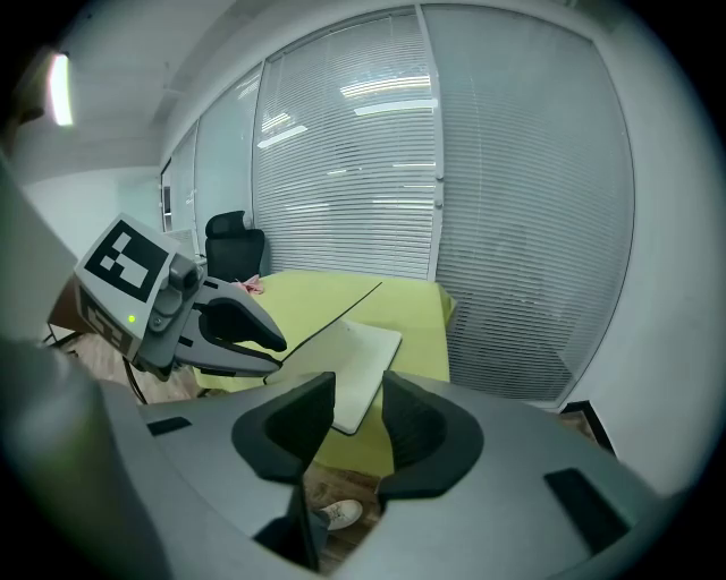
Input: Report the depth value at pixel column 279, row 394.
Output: 6 centimetres
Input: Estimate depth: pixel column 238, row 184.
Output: 89 centimetres
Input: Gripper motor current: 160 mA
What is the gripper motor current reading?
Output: The gripper motor current is 160 mA.
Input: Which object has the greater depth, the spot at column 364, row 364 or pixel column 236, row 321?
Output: the spot at column 364, row 364
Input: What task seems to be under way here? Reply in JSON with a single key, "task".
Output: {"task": "handling a flat white item on a cloth-covered table with two grippers"}
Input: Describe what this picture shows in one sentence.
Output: A wide-angle view from a gripper shows a second gripper beside a table with a yellow-green cover and a flat white item on it, in a room with glass partitions, blinds and a black office chair.
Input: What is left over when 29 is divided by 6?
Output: A remainder of 5
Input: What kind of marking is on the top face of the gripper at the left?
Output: A black and white square-patterned marker
